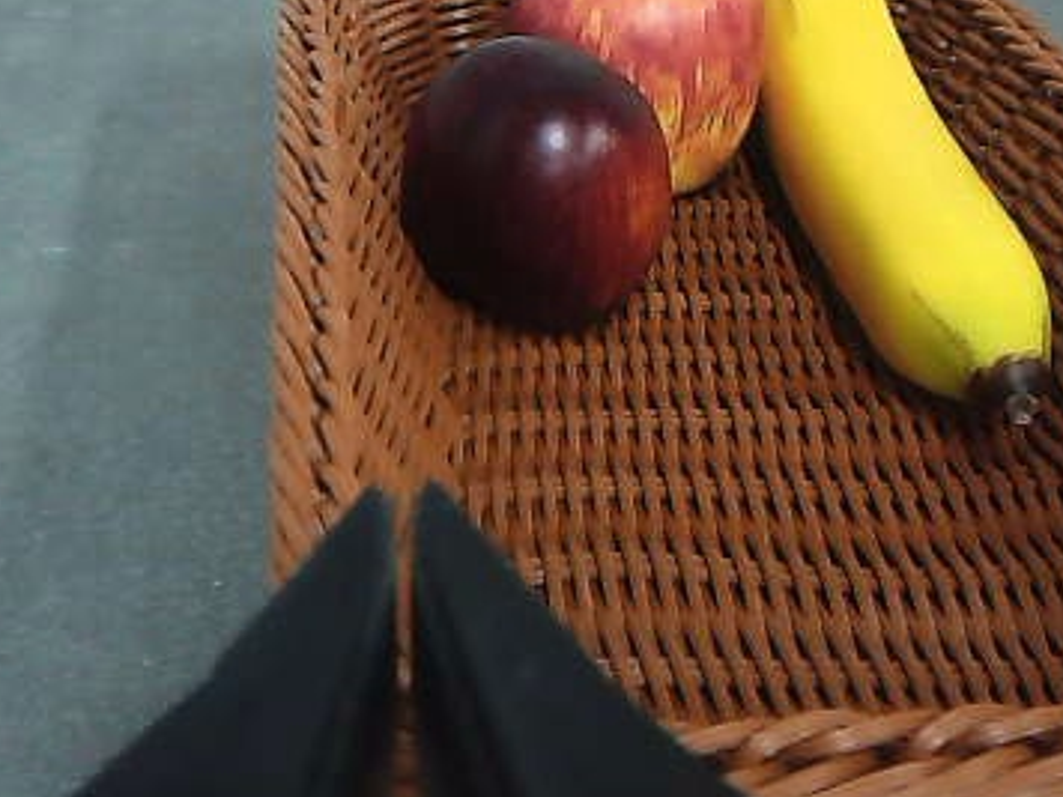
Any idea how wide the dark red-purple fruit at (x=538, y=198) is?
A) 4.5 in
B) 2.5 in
B

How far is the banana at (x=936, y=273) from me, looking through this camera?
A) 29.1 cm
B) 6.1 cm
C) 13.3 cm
A

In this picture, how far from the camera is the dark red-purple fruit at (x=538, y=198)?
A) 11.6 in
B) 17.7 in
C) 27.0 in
A

